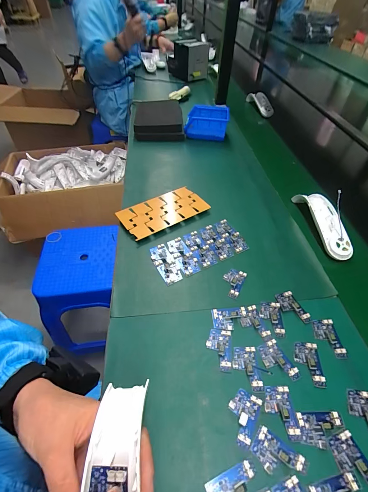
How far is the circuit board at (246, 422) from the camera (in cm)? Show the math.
Endpoints: (252, 394), (239, 445)
Real size ≈ 6.5 cm
Apparent size = √((252 - 239)² + (445 - 394)²) = 53 px
Focal length ≈ 250 px
Distance = focal length · real size / apparent size = 250 · 6.5 / 53 = 30.7 cm
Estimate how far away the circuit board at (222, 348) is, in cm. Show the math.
Endpoints: (220, 329), (222, 371)
Real size ≈ 6.1 cm
Apparent size = √((222 - 220)² + (371 - 329)²) = 42 px
Distance = focal length · real size / apparent size = 250 · 6.1 / 42 = 36.3 cm
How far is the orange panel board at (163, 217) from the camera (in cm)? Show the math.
Endpoints: (123, 227), (198, 194)
Real size ≈ 18.0 cm
Apparent size = √((198 - 123)² + (227 - 194)²) = 82 px
Distance = focal length · real size / apparent size = 250 · 18.0 / 82 = 54.9 cm
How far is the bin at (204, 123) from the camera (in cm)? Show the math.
Endpoints: (185, 122), (228, 122)
Real size ≈ 13.9 cm
Apparent size = 228 - 185 = 43 px
Distance = focal length · real size / apparent size = 250 · 13.9 / 43 = 80.8 cm
